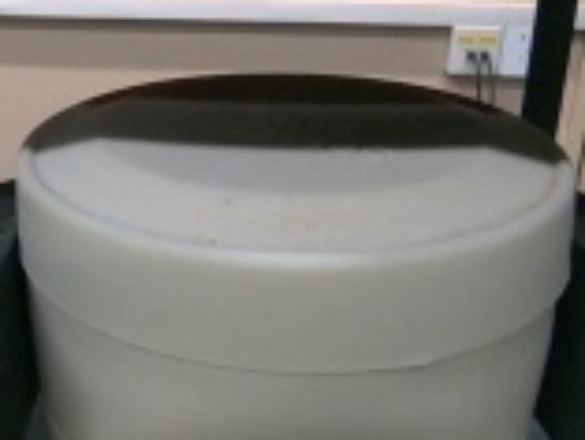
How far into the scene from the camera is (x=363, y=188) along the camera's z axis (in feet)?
0.237

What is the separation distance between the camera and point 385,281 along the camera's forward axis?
0.208ft

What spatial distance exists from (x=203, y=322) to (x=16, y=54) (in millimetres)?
1510

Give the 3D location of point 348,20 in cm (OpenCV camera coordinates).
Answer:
(9.2, -34.4, 139.9)

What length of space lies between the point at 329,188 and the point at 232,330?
16mm

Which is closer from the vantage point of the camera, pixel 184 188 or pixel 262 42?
pixel 184 188

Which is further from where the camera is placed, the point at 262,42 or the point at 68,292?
the point at 262,42

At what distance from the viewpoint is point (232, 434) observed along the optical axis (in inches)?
2.65

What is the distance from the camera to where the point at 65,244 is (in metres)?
0.068

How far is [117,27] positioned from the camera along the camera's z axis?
1423 millimetres

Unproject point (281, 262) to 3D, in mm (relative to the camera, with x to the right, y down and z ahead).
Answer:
(-1, 3, 62)

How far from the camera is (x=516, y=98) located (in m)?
1.430

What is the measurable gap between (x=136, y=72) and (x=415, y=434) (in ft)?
4.768

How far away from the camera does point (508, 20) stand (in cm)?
137.3

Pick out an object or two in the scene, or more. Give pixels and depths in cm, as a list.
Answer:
- cream-lidded jar (292,307): 6.3 cm

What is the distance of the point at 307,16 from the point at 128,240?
4.558ft

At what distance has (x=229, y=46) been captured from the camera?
56.35 inches
